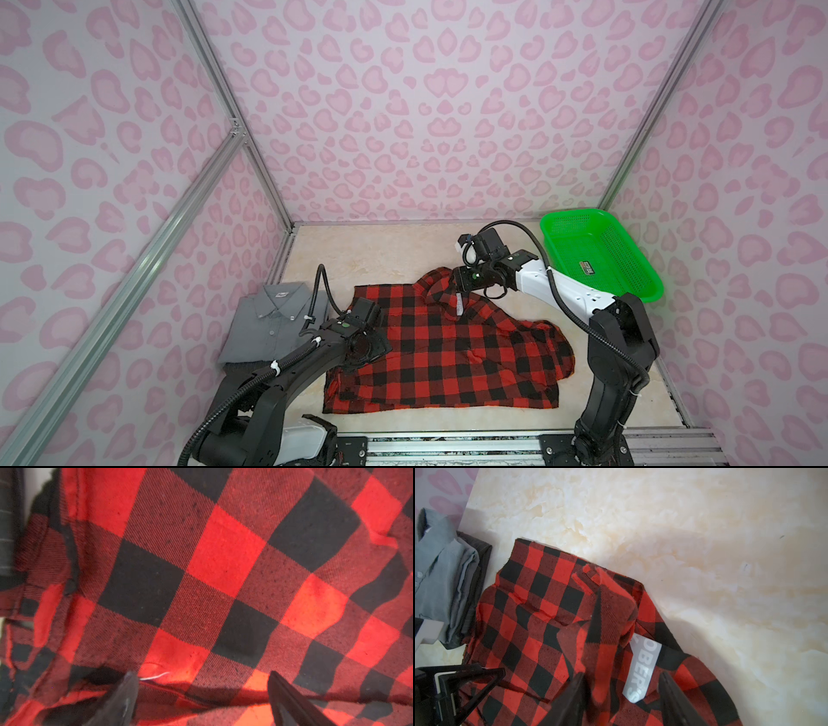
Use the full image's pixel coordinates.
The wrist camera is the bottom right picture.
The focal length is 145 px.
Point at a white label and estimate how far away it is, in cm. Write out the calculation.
Pixel: (643, 669)
Edge pixels: (627, 699), (648, 638)
Size in the image = √((648 - 627)² + (699 - 638)²) = 65 px
Real size ≈ 8.1 cm
Depth = focal length · real size / size in the image = 145 · 8.1 / 65 = 18.1 cm
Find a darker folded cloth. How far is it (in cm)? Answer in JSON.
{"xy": [479, 568], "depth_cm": 32.0}
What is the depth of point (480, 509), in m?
0.37
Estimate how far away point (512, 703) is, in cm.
25.1
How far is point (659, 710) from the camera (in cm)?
18.0
